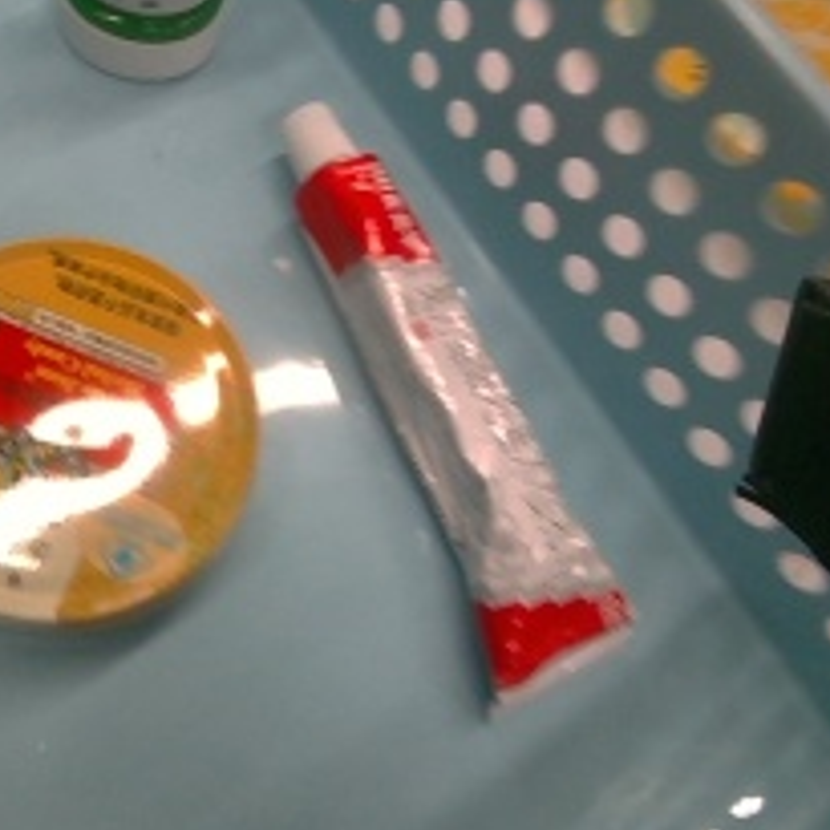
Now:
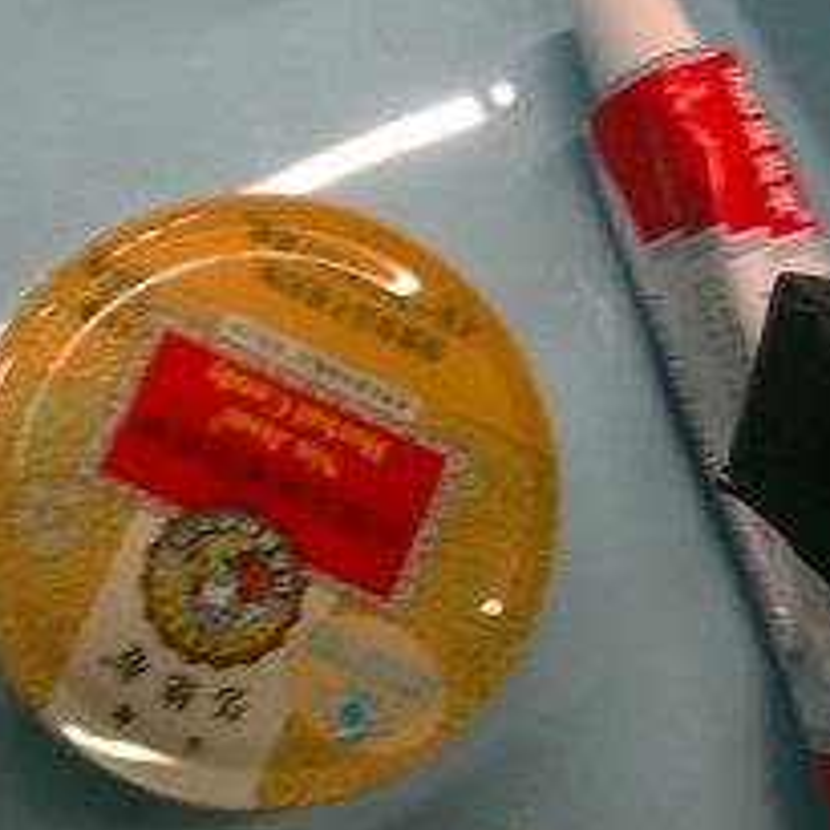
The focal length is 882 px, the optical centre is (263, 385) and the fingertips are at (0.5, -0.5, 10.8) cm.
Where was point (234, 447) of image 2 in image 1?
[42, 390]
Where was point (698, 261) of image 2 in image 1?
[362, 280]
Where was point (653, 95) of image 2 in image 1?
[326, 182]
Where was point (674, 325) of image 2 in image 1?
[359, 325]
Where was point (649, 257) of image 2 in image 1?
[341, 284]
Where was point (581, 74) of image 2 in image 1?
[290, 176]
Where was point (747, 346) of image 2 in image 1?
[397, 333]
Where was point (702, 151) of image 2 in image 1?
[357, 213]
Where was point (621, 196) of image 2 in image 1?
[318, 246]
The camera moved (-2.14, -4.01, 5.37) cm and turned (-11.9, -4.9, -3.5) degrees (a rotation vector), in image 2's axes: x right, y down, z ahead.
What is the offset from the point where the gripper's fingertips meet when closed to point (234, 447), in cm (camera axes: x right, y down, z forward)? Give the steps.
In image 1: (42, 390)
Lens distortion: small
Without the rotation = (42, 390) rotated by (11.9, 4.9, 3.5) degrees = (123, 194)
Shift in y = 194 - 447 = -253 px
Pixels from centre = 194 - 385 = -191 px
Depth = (focal length * move down - pixels from centre * move ahead) / shift = (882 * (-4.01) - (-191) * 5.37) / (-253) = (-3536.82 - (-1025.67)) / (-253) = -2511.15 / (-253) = 9.9 cm
Right of the camera = (x - centre x) * depth / focal length = (234 - 263) * 9.9 / 882 = -0.3 cm
Down from the camera = (y - centre y) * depth / focal length = (447 - 385) * 9.9 / 882 = 0.7 cm
From the fingertips = (right, down, depth) - fingertips = (-0.3, 0.7, 9.9) - (0.5, -0.5, 10.8) = (-0.8, 1.2, -0.9) cm
Between the fingers? yes
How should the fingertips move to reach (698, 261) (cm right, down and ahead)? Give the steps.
In image 1: (362, 280)
Lens distortion: small
Without the rotation = (362, 280) rotated by (11.9, 4.9, 3.5) degrees = (459, 93)
Shift in x = 459 - 698 = -239 px
Pixels from centre = 459 - 263 = 196 px
Depth = (focal length * move right - pixels from centre * move ahead) / shift = (882 * (-2.14) - 196 * 5.37) / (-239) = (-1887.48 - 1052.52) / (-239) = -2940 / (-239) = 12.3 cm
Right of the camera = (x - centre x) * depth / focal length = (698 - 263) * 12.3 / 882 = 6.1 cm
Down from the camera = (y - centre y) * depth / focal length = (261 - 385) * 12.3 / 882 = -1.7 cm
From the fingertips = (right, down, depth) - fingertips = (6.1, -1.7, 12.3) - (0.5, -0.5, 10.8) = (5.6, -1.2, 1.5) cm
Between the fingers? no
